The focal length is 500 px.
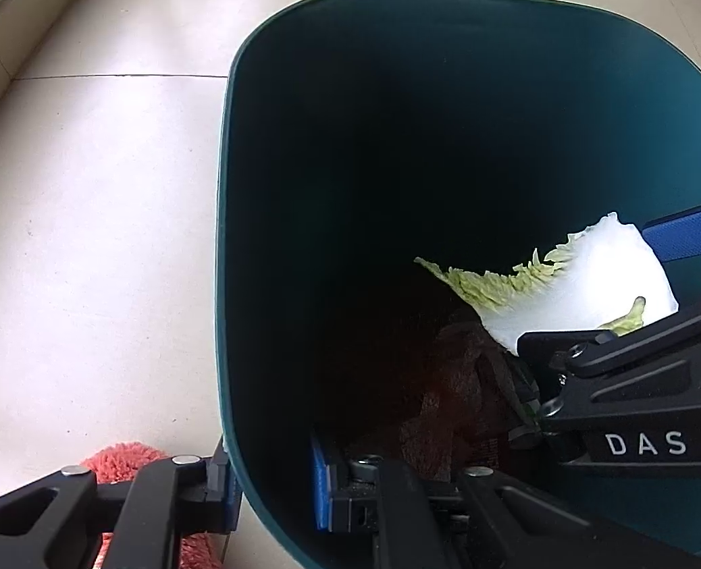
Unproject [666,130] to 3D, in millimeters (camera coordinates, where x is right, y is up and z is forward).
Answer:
(157, 76, 201)

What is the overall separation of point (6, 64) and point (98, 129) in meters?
0.221

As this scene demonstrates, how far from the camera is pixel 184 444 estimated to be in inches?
13.98

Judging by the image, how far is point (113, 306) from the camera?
0.398m

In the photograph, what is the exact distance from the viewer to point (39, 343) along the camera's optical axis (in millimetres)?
380

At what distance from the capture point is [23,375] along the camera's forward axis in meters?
0.367

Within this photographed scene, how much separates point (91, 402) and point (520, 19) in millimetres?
395

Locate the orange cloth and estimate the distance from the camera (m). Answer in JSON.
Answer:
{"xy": [120, 462], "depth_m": 0.331}

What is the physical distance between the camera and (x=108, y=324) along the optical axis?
391mm

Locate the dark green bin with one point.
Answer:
[417,149]

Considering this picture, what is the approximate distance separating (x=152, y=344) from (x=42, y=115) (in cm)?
34.0

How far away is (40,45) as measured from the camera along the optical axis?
1.800ft

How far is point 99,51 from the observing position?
0.537 meters

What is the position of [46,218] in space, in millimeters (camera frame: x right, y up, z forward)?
(-301, 71, 432)

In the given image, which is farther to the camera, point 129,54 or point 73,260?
point 129,54

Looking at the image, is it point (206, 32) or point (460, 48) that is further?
point (206, 32)

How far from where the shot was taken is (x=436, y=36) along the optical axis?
177 millimetres

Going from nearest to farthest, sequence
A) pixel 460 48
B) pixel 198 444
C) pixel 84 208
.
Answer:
pixel 460 48, pixel 198 444, pixel 84 208

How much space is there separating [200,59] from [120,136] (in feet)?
0.450
